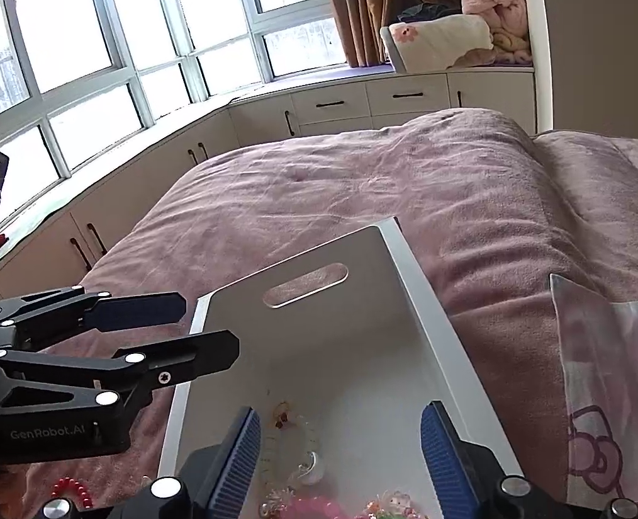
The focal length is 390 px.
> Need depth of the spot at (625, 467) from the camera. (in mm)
161 millimeters
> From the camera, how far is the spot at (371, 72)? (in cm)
164.0 centimeters
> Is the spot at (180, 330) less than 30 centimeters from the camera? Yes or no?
no
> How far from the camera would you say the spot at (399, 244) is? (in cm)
27.6 centimeters
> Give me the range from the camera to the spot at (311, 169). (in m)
0.730 meters
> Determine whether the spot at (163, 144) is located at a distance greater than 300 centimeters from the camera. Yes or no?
no
